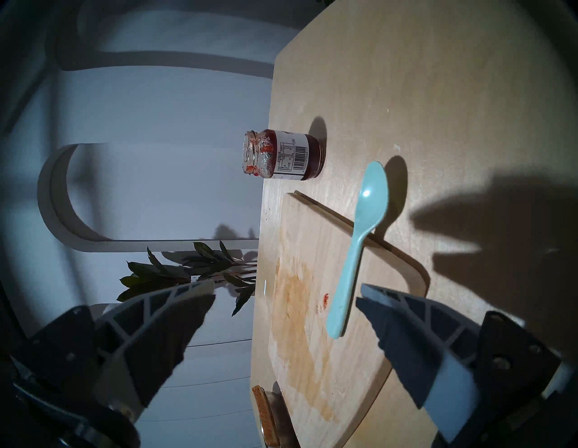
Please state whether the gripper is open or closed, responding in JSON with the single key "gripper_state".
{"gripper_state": "open"}
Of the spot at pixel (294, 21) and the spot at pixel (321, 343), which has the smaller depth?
spot at pixel (321, 343)
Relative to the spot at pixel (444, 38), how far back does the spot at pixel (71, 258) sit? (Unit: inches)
51.7
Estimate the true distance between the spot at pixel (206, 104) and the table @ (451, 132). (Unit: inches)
62.4
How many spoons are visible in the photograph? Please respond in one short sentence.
There is one spoon visible.
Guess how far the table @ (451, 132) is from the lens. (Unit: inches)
4.5
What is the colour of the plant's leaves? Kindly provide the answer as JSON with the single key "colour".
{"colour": "green"}
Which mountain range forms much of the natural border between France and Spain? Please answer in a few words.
The Pyrenees
